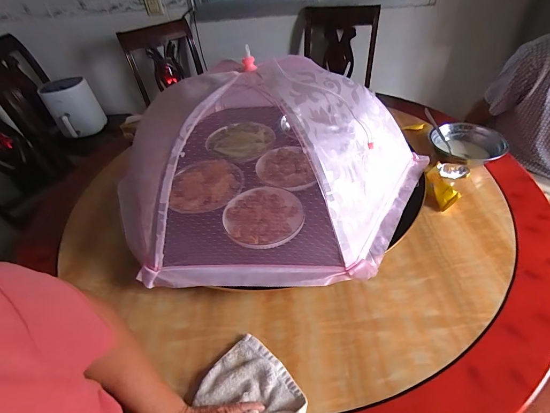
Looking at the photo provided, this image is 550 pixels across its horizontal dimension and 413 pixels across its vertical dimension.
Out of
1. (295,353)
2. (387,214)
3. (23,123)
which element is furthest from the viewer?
(23,123)

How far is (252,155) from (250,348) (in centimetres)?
47.9

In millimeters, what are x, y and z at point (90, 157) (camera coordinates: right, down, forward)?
(-1047, -277, 1716)

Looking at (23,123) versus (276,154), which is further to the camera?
(23,123)

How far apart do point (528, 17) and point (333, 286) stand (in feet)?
6.313

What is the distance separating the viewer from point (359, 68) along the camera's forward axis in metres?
1.681

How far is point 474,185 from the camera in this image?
2.542ft

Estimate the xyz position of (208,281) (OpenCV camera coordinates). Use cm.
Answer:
(-12.3, 13.9, 56.4)

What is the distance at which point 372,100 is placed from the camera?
2.168ft

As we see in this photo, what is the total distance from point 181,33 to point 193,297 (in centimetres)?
151.1

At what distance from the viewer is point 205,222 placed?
1.853 ft

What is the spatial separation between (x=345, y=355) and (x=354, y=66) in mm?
1581

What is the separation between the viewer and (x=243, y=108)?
1072 mm

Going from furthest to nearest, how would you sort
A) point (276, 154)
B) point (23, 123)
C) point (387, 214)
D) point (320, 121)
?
point (23, 123) > point (276, 154) > point (387, 214) > point (320, 121)

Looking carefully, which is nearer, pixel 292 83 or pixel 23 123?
pixel 292 83

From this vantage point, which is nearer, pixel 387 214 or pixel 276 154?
pixel 387 214

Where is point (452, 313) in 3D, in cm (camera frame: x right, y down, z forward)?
(30.9, 18.7, 52.8)

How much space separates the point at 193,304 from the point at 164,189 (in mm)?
226

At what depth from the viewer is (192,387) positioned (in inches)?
18.58

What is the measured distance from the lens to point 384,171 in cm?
65.3

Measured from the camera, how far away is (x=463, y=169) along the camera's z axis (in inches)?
30.37

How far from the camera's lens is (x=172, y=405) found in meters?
0.405

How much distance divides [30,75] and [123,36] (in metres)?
0.607
